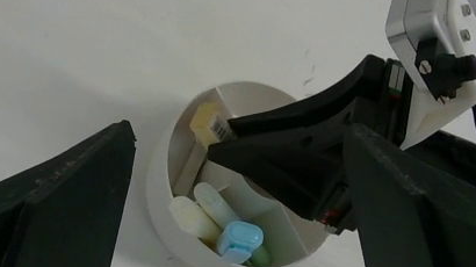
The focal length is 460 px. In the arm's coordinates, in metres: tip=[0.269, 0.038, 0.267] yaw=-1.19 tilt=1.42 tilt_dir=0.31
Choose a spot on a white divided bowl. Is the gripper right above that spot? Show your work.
White divided bowl: pixel (293, 238)
Where the gripper would land: (104, 257)
Error right in the image ≈ 0.119 m
Error up in the image ≈ 0.007 m
Image right, in the arm's axes = (cos(yaw), sin(yaw)) = (cos(-1.19), sin(-1.19)) = (0.372, -0.928)
Image up, in the arm's axes = (-sin(yaw), cos(yaw)) = (0.928, 0.372)
Move = error right * image right + error up * image up = 0.119 * (0.372, -0.928) + 0.007 * (0.928, 0.372) = (0.051, -0.108) m
New position = tip + move = (0.269, 0.038) + (0.051, -0.108) = (0.320, -0.070) m
Distance to move = sqrt(0.051^2 + (-0.108)^2) = 0.119 m
Lined up (within 0.02 m)? 0.119 >= 0.02, so no
